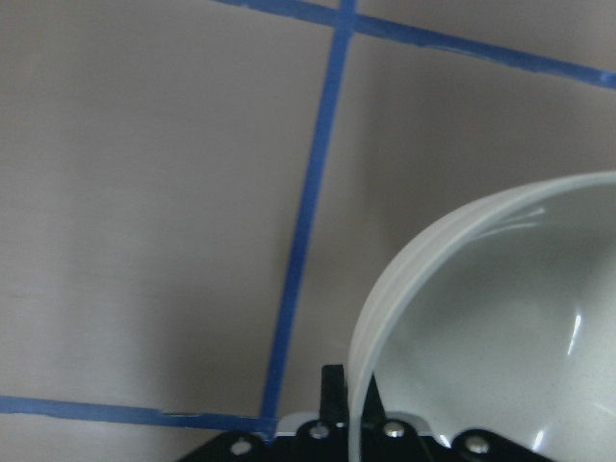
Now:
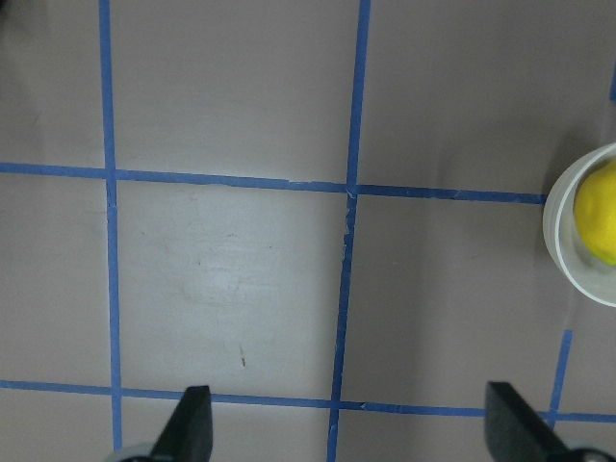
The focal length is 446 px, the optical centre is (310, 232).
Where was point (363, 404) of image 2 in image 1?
out of view
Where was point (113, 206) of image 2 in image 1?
out of view
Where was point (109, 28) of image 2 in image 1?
out of view
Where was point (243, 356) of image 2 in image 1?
out of view
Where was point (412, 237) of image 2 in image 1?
out of view
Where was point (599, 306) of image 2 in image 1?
out of view
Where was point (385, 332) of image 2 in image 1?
out of view
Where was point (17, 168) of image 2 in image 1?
out of view
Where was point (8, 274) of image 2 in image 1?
out of view
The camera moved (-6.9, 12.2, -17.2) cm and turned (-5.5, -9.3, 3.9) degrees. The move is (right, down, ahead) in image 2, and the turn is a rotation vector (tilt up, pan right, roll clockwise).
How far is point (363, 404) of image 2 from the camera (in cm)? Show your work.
Match in image 1: out of view, so can't triangulate
Estimated depth ~ 49.0 cm
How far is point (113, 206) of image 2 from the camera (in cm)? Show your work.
Match in image 1: out of view, so can't triangulate
Estimated depth ~ 44.5 cm
